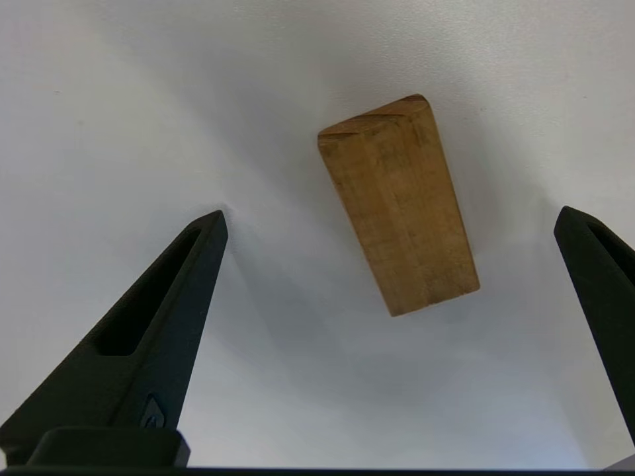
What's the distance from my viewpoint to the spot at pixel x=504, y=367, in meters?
0.170 m
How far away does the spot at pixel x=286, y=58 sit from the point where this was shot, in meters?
0.120 m
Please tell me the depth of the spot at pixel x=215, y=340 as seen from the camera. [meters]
0.166 m
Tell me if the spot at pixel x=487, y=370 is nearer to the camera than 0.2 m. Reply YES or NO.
YES
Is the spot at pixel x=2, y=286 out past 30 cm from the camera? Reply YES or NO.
NO
